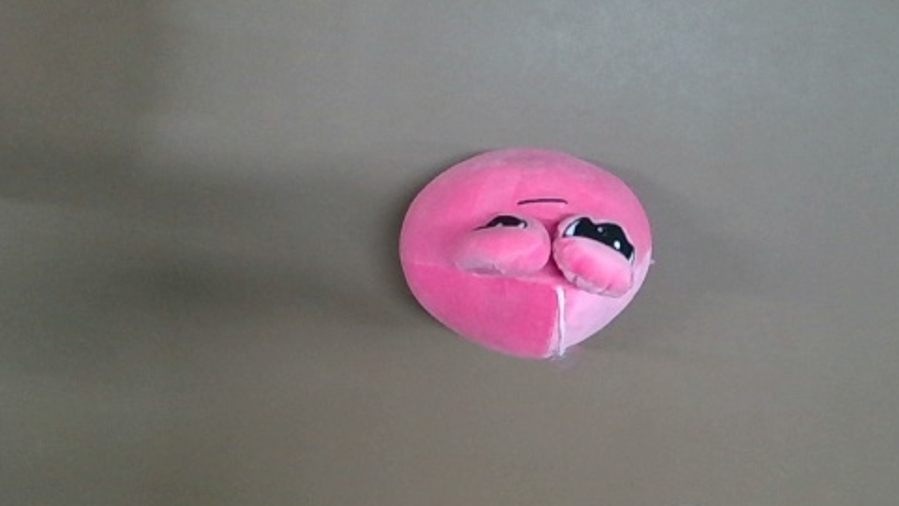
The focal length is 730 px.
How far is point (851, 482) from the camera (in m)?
0.678
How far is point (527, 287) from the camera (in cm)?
47.5
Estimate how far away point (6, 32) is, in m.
0.582
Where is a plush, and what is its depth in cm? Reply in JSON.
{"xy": [523, 242], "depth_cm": 43.1}
